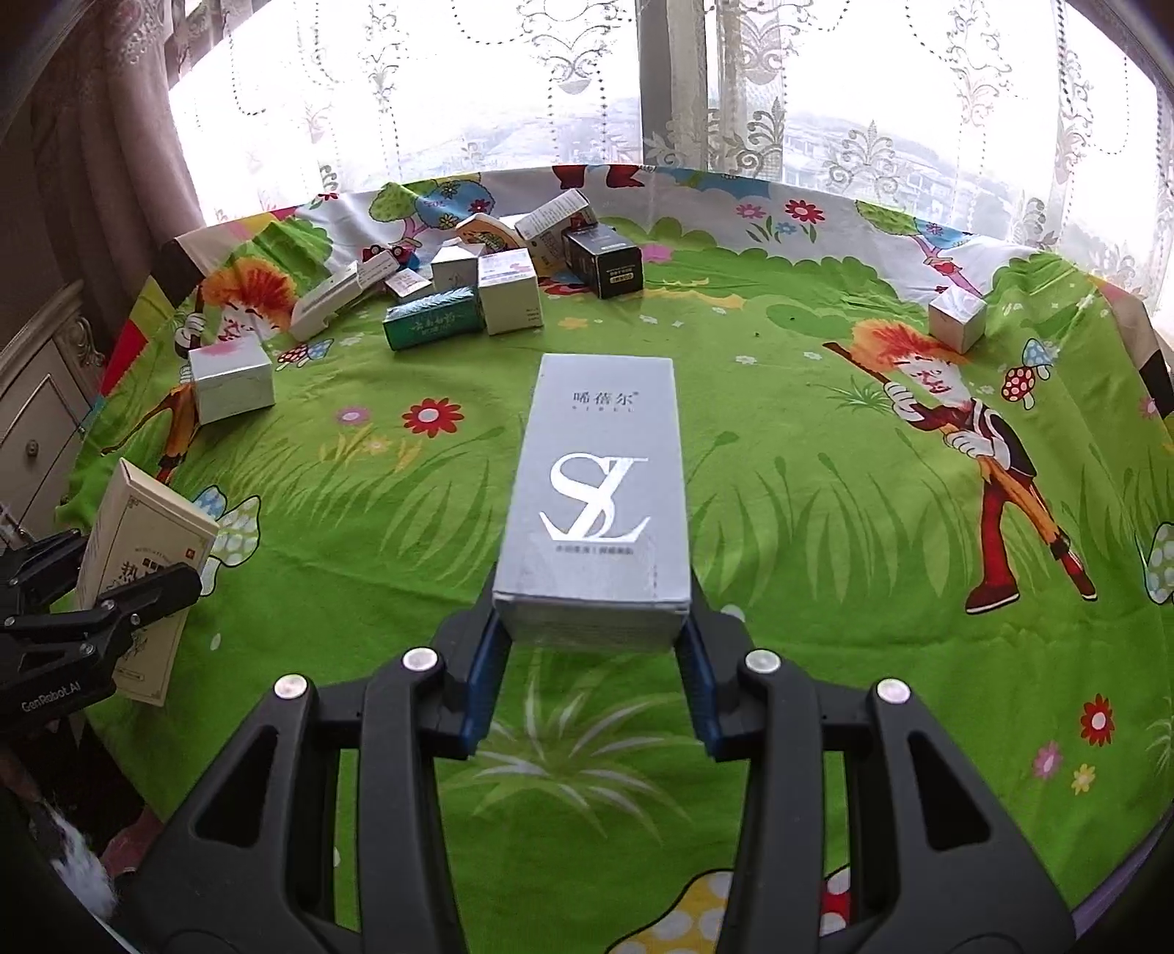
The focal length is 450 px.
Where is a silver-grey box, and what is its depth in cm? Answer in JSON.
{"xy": [593, 568], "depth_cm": 9.3}
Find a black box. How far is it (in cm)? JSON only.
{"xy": [601, 256], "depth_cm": 31.6}
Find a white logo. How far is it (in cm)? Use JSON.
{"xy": [596, 498], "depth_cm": 10.5}
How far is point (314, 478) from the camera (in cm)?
21.7
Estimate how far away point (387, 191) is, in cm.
47.1
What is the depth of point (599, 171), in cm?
43.8
